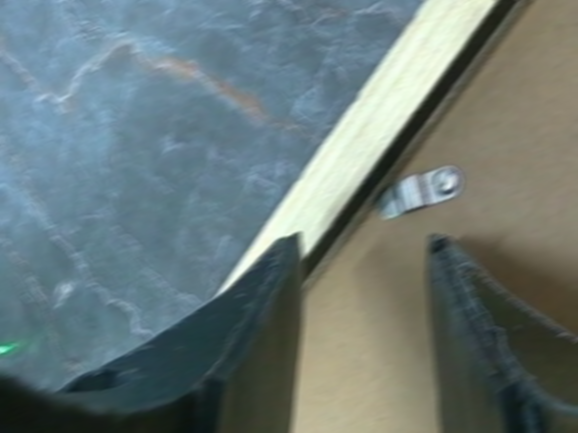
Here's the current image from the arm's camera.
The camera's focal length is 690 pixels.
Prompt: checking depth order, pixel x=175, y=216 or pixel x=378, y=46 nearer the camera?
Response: pixel x=378, y=46

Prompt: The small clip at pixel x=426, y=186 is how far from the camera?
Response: approximately 156 mm

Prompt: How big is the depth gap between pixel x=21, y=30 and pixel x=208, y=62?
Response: approximately 74 mm

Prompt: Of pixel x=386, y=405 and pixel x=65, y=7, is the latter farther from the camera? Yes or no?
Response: yes

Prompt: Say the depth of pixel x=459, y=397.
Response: approximately 95 mm

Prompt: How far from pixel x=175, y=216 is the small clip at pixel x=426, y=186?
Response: approximately 100 mm

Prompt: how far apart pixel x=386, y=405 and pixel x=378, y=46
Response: approximately 90 mm

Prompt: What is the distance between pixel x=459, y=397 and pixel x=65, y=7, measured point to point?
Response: approximately 235 mm

